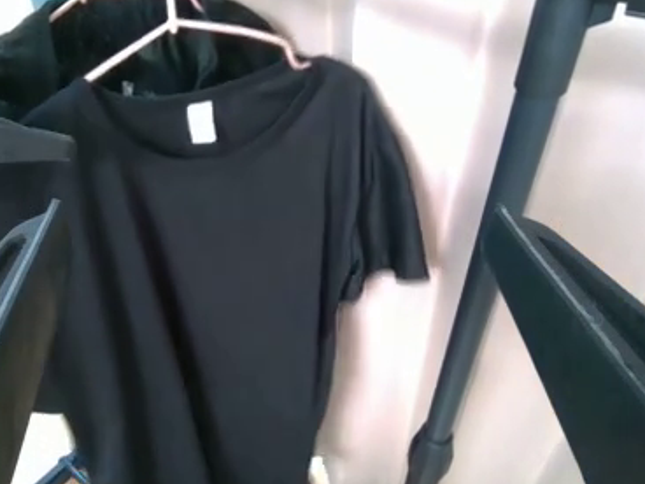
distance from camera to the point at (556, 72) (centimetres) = 25.8
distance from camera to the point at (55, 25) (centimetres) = 42.9
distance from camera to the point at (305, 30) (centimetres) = 60.6
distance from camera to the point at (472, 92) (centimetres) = 55.4
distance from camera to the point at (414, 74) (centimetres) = 57.8
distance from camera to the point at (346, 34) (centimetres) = 58.9
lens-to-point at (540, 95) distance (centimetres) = 26.6
